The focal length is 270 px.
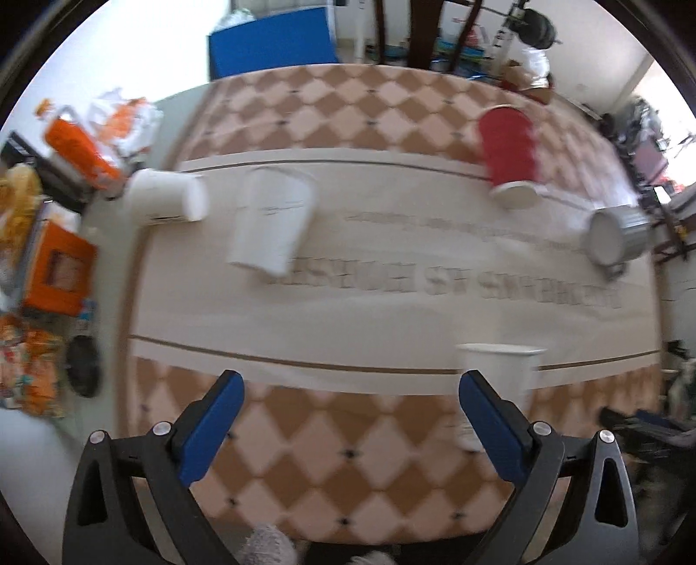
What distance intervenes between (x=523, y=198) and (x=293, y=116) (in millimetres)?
326

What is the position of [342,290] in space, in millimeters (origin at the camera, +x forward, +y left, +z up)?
(262, 6, 5)

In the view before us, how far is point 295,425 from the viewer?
0.232 meters

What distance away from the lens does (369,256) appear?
10.59 inches

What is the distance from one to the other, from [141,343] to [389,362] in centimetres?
29.2

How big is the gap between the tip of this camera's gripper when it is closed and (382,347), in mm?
123

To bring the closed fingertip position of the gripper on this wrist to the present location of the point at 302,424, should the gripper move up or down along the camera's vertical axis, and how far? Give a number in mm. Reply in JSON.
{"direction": "down", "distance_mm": 90}

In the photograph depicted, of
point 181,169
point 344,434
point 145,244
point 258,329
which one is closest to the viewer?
point 344,434

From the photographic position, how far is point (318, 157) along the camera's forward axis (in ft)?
0.980

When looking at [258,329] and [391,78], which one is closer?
[258,329]

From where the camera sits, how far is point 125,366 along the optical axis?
0.795ft

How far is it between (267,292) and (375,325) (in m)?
0.112

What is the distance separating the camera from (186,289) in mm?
264

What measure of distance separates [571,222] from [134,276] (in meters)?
0.614

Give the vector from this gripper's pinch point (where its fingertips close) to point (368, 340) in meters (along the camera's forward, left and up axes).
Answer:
(0.120, -0.018, -0.009)

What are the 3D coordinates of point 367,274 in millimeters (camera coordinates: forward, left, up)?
(265, -18, 20)

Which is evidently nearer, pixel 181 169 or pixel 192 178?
pixel 192 178

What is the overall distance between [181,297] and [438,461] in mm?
329

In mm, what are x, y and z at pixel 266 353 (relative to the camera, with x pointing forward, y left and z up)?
(248, 82, -58)

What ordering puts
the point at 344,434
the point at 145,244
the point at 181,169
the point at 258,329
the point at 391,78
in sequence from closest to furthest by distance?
1. the point at 344,434
2. the point at 258,329
3. the point at 145,244
4. the point at 181,169
5. the point at 391,78

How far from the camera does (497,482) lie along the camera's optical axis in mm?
210

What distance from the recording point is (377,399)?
23.8cm

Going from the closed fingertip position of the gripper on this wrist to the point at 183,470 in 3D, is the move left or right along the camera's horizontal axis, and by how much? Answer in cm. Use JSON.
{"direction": "left", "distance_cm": 5.0}

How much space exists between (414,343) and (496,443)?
0.578ft

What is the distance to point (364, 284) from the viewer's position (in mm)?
262

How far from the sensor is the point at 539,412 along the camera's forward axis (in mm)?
227
